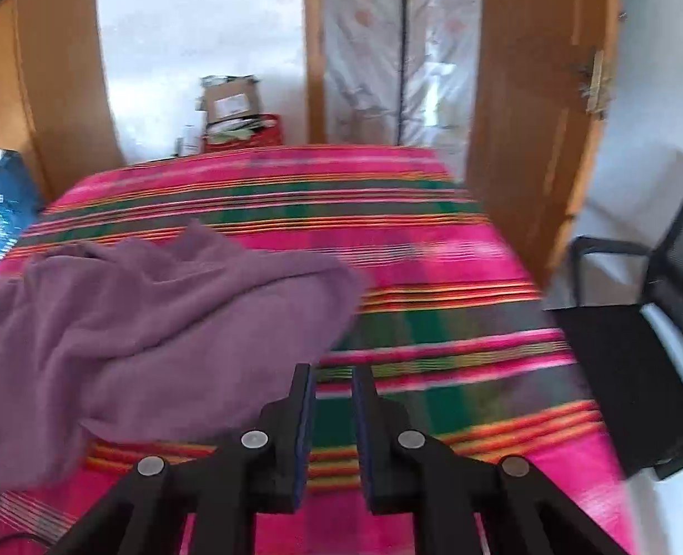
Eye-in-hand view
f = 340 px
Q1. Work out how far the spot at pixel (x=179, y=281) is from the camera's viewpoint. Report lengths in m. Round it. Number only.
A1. 0.23

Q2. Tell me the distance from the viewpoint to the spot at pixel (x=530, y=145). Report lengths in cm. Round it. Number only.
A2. 98

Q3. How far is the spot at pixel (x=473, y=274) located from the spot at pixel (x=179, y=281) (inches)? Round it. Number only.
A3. 10

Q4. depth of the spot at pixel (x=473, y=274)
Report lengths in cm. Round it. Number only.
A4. 32

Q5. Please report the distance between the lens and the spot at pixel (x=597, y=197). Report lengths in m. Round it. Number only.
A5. 0.91

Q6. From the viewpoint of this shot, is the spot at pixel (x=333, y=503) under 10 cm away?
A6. No.

